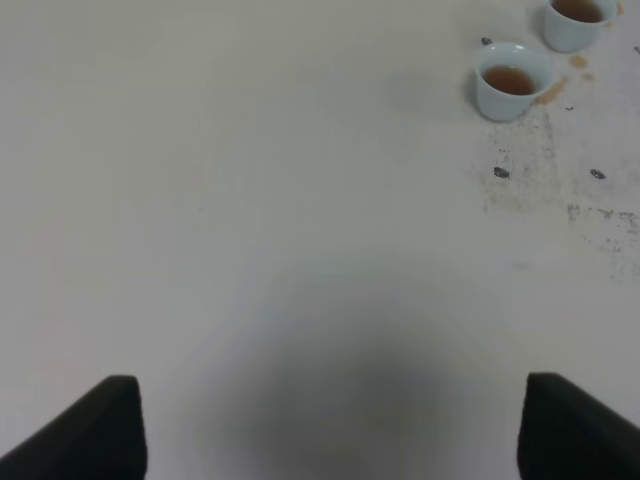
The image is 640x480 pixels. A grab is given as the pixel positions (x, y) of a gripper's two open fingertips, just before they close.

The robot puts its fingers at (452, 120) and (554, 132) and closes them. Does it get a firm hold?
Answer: No

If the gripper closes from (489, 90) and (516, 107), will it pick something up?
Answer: No

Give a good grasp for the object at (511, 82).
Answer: [[453, 82], [553, 115]]

